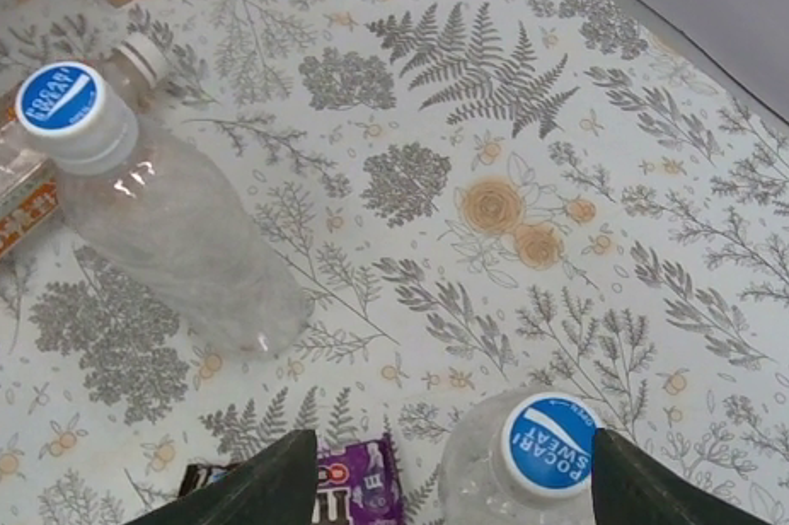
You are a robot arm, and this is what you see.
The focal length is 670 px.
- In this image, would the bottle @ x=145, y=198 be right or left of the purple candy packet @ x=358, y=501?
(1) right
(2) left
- (2)
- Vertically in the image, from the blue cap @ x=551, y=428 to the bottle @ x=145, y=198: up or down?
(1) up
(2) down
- (1)
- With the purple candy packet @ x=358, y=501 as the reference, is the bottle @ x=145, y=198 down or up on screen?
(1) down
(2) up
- (2)
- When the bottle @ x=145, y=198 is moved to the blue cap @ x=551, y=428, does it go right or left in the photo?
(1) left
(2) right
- (2)
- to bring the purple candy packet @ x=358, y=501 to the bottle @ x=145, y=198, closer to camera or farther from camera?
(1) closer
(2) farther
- (1)
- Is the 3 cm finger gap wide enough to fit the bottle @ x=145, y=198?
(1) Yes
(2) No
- (2)
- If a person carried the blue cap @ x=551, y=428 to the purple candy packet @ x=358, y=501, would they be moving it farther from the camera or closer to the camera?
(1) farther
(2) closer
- (1)
